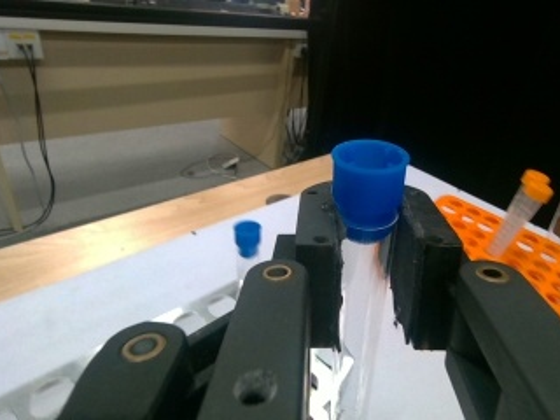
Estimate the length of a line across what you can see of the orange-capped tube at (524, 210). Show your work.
Actual size ≈ 8.0 cm
Edges: (504, 251), (542, 174)
Size in the image = √((542 − 504)² + (251 − 174)²) = 86 px
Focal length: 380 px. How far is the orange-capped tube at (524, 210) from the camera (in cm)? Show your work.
Distance = focal length × actual size / size in the image = 380 × 8.0 / 86 = 35.3 cm
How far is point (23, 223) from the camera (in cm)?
141.7
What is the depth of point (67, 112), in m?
1.295
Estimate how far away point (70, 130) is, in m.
1.329
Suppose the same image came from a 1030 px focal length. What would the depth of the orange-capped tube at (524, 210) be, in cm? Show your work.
Distance = focal length × actual size / size in the image = 1030 × 8.0 / 86 = 95.8 cm
